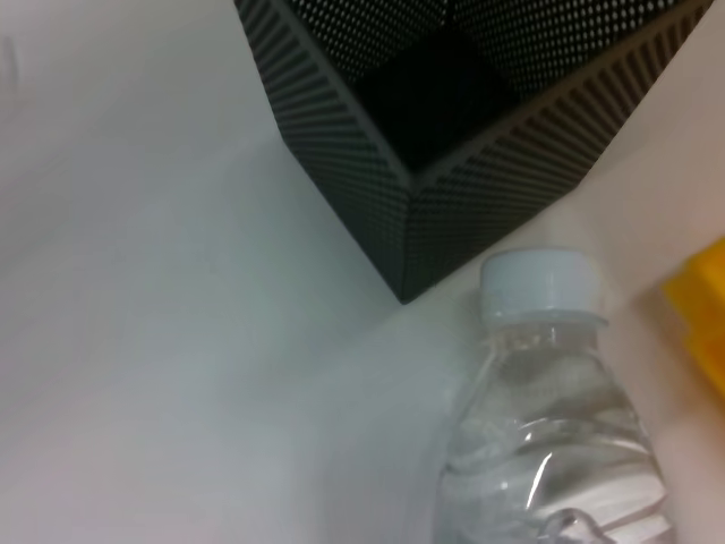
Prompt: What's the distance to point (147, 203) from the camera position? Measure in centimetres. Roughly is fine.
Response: The depth is 23 cm.

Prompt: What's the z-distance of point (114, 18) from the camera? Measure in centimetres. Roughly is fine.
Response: Roughly 24 cm from the viewpoint.

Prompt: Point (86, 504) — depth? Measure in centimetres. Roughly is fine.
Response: Maybe 20 cm.

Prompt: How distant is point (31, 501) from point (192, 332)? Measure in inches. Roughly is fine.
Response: Roughly 3 in.

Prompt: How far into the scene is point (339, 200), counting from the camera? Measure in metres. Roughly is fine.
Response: Maybe 0.20 m.

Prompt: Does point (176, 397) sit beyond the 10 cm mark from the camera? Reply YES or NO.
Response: YES

